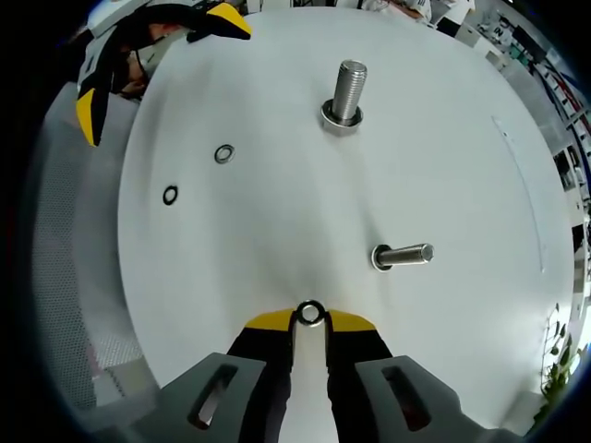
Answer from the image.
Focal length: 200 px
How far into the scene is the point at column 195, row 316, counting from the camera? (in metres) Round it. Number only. 0.13
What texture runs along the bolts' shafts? Threaded
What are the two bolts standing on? The two bolts are standing on a white table.
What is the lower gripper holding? It is holding a small metal ring between its yellow fingertips.
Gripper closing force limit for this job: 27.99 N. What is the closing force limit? 27.99 N
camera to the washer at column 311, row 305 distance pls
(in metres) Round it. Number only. 0.12
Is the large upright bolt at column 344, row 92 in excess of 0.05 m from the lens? Yep.
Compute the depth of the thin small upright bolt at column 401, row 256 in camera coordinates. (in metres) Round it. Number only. 0.10
